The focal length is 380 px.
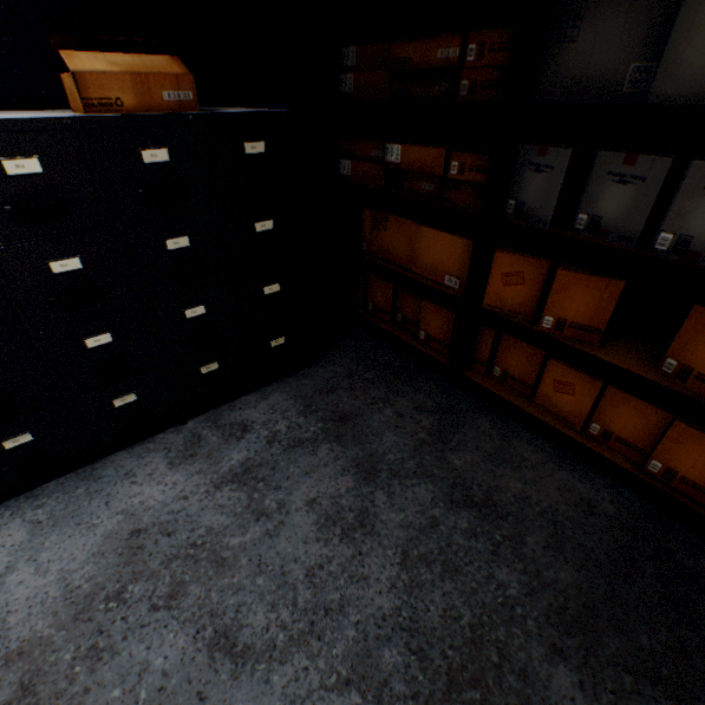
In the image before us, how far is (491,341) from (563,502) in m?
0.81

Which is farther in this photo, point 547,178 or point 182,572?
point 547,178

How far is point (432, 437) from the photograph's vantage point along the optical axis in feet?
6.16

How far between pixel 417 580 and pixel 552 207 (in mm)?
1475

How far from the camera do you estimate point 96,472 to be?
1.67 metres

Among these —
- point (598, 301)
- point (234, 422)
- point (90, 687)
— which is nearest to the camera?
point (90, 687)

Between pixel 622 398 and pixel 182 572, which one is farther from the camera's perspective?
pixel 622 398

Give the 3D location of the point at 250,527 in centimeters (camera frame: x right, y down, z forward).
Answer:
(-40, 69, 147)

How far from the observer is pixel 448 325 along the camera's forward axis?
7.15 feet

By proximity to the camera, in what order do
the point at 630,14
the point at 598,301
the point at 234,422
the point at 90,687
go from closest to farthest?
the point at 90,687
the point at 630,14
the point at 598,301
the point at 234,422

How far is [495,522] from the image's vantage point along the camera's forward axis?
1.50 m

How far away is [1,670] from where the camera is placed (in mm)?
1081

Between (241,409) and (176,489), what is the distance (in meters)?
0.53

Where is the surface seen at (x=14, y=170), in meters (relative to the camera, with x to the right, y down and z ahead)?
(-1.03, -0.55, 1.14)

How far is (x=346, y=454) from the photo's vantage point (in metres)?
1.78

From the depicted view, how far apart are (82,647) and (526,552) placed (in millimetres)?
1513

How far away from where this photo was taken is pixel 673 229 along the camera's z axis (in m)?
1.24

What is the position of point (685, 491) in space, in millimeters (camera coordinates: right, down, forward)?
(1292, 544, 1487)

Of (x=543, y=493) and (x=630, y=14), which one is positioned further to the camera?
(x=543, y=493)

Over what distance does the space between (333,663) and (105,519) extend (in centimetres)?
104

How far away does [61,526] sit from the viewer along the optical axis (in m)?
1.46

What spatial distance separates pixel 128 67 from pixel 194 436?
1503 mm

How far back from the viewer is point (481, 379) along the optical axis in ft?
6.82
